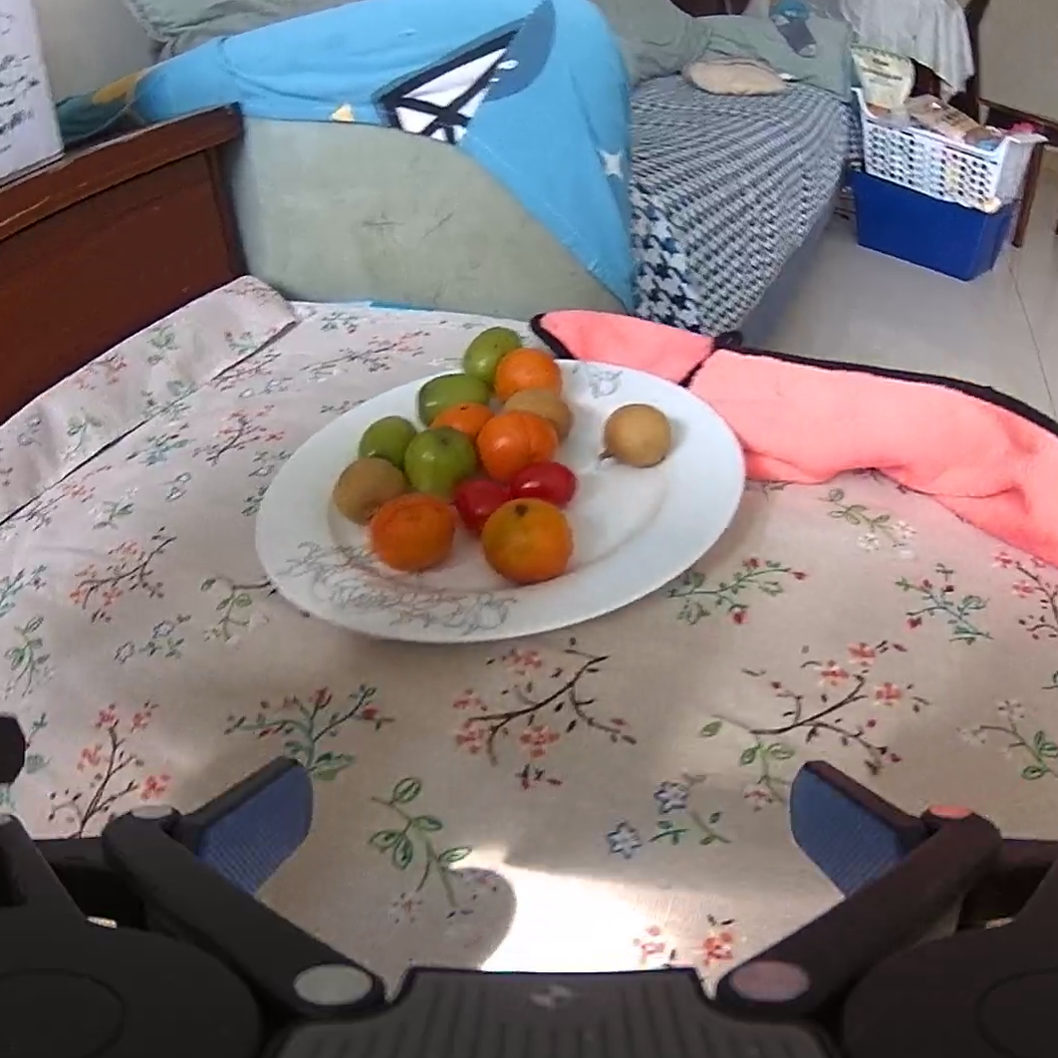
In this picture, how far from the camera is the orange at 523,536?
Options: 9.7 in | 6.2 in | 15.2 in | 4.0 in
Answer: 9.7 in
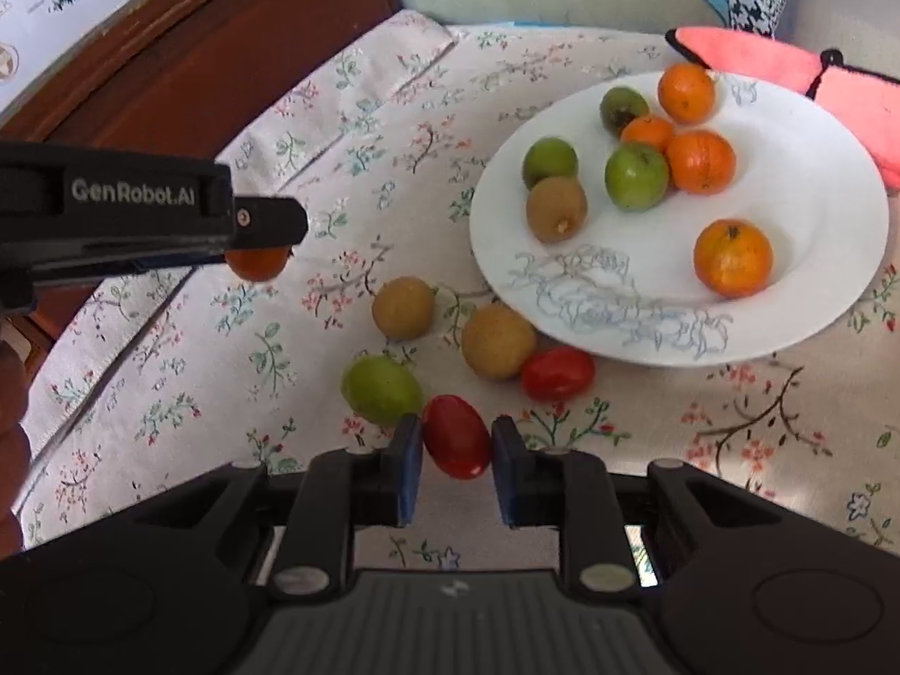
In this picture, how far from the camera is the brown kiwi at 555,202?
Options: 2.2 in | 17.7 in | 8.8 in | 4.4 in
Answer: 8.8 in
